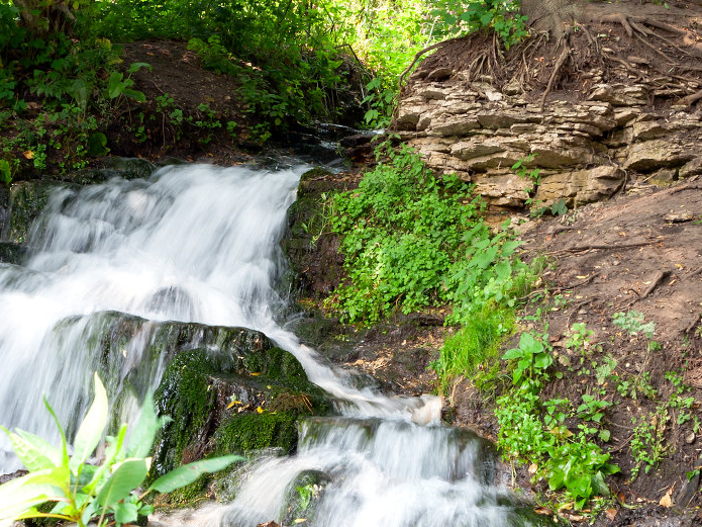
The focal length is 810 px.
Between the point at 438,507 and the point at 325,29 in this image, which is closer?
the point at 438,507

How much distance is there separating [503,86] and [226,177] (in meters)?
3.41

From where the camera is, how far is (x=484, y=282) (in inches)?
271

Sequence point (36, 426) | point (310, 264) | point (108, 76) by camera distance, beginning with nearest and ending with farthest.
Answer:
point (36, 426) < point (310, 264) < point (108, 76)

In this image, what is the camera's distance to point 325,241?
833 centimetres

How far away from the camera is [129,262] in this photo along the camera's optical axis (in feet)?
27.7

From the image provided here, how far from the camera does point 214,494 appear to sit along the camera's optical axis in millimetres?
5157

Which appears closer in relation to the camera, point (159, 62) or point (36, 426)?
point (36, 426)

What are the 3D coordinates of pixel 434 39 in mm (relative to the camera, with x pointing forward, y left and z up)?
(10255, -1020, 2768)

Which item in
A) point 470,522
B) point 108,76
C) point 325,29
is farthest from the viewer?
point 325,29

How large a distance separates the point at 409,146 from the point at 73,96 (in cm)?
445

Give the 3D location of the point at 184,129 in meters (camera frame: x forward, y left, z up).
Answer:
(10.81, 2.26, 1.81)

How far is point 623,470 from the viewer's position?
5162 mm

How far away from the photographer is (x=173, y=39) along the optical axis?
13.1 m

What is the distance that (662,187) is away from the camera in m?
7.39

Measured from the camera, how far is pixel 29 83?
9940 mm

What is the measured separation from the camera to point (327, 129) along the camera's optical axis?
12516mm

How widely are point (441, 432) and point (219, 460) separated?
4305 millimetres

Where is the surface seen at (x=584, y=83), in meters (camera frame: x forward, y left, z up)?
(8.03, -2.20, 1.71)

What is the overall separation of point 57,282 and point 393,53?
30.2 feet

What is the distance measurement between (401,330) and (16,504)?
6.37 meters

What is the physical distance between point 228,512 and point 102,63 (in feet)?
24.3

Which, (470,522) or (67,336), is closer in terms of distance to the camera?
(470,522)
